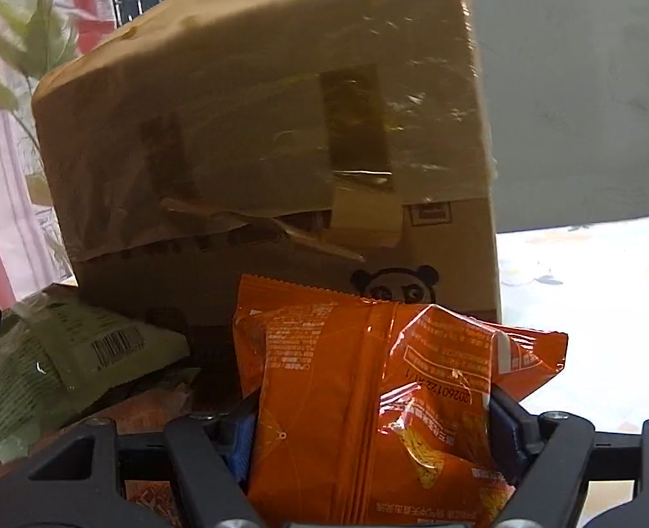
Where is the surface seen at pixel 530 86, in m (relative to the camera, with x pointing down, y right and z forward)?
(-0.549, 0.615, 1.299)

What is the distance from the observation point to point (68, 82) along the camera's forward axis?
26.2cm

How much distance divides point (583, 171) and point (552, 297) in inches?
50.66

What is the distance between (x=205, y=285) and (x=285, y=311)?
0.531 feet

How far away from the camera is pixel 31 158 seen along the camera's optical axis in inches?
25.93

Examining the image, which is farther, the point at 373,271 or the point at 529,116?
the point at 529,116

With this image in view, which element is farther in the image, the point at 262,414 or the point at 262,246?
the point at 262,246

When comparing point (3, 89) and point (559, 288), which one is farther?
point (3, 89)

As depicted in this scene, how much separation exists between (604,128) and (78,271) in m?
1.500

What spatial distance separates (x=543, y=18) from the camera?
120.9cm

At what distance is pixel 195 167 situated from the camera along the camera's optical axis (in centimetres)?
25.4

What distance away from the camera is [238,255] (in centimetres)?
26.8

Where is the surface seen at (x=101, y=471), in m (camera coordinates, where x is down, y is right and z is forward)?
(0.035, -0.039, 0.070)

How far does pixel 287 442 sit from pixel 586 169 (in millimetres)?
1546

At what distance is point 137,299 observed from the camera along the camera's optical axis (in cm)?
30.7

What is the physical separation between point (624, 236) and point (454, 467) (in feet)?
1.250

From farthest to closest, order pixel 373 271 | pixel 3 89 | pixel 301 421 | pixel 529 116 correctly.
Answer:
pixel 529 116 > pixel 3 89 > pixel 373 271 > pixel 301 421

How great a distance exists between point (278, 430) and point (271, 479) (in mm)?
12

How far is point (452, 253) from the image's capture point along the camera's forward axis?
0.233 metres

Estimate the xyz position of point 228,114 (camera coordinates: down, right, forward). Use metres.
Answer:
(-0.077, -0.051, 0.238)

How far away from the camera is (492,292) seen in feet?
0.772

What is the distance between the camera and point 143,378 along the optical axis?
0.282 meters

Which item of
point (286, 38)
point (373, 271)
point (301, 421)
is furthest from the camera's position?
point (373, 271)
